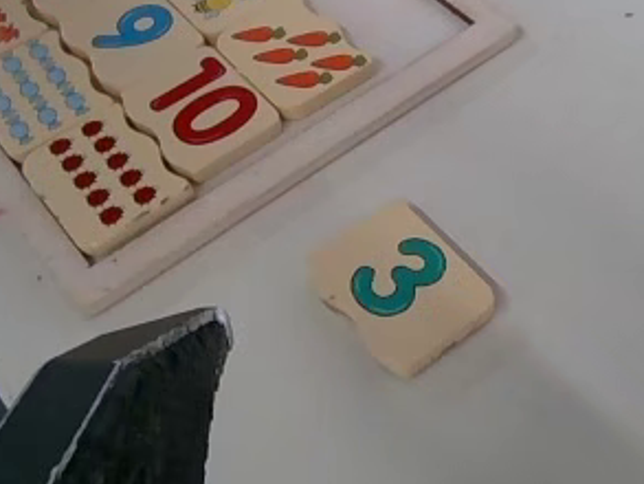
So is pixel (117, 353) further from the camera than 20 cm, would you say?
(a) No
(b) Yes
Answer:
a
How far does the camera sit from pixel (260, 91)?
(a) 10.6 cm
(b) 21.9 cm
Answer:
b
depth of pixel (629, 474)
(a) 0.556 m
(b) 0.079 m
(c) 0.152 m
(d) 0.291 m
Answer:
c
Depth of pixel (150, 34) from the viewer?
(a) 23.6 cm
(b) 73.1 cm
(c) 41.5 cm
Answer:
a
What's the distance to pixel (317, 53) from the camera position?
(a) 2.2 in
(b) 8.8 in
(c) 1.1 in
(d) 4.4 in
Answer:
b
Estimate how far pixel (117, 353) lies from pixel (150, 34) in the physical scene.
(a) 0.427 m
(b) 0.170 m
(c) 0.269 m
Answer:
b
